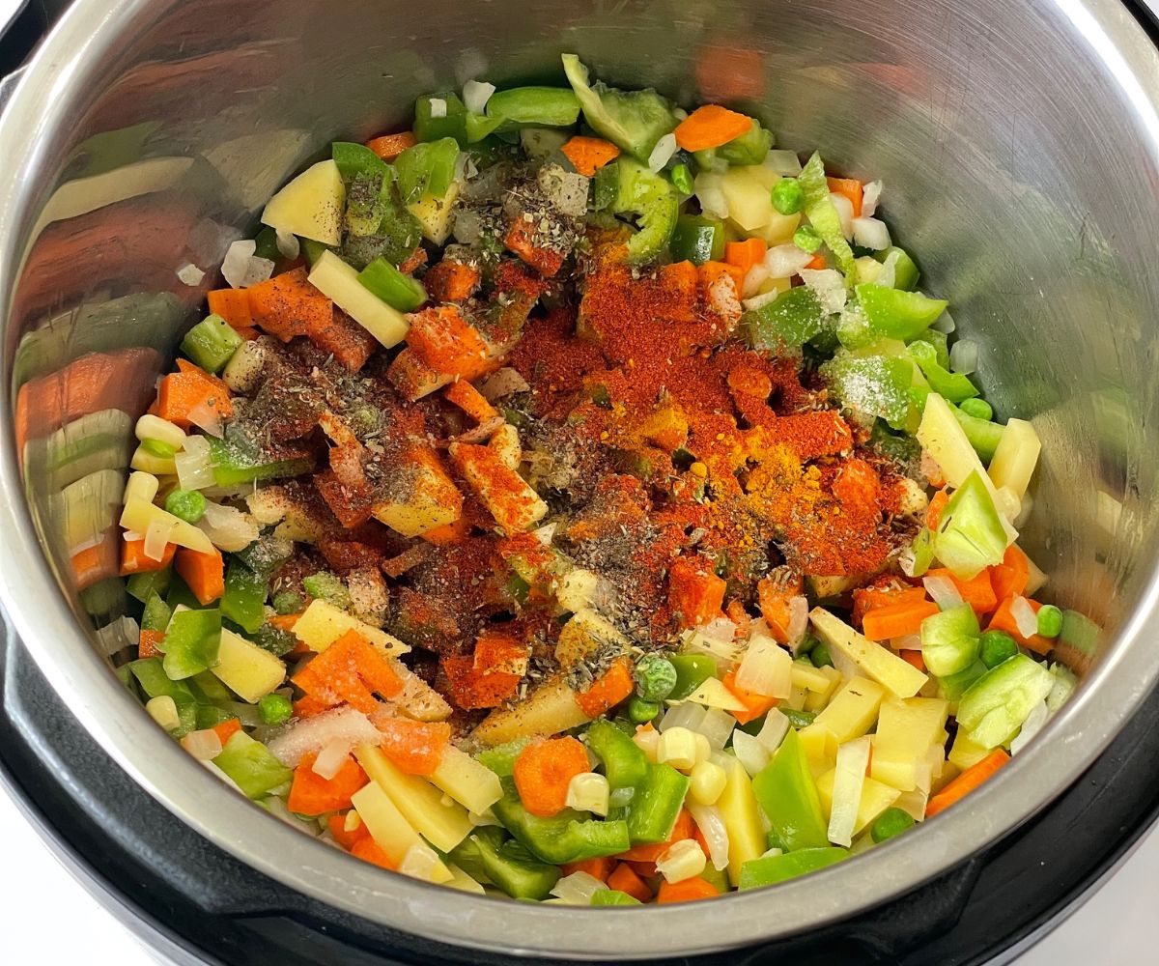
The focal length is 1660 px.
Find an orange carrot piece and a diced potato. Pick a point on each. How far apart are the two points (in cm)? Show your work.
Orange carrot piece: pixel (967, 781), depth ≈ 36.2 cm
Diced potato: pixel (338, 624), depth ≈ 37.3 cm
Gap across the image ≈ 14.3 cm
Depth gap = 37.3 − 36.2 = 1.1 cm
Total distance = √(gap across the image² + depth gap²) = √(14.3² + 1.1²) = 14.3 cm
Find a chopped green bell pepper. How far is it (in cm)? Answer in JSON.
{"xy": [792, 797], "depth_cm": 35.9}
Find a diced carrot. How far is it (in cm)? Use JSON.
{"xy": [349, 674], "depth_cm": 37.0}
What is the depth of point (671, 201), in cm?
42.1
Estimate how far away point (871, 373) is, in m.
0.411
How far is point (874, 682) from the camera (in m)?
0.385
